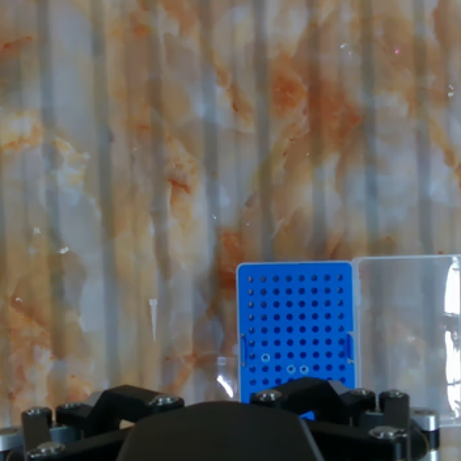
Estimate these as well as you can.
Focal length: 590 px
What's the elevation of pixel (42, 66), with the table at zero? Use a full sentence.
Relative to the table, the height of pixel (42, 66) is 0.0 in.
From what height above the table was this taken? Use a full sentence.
The camera is 17.6 in above the table.
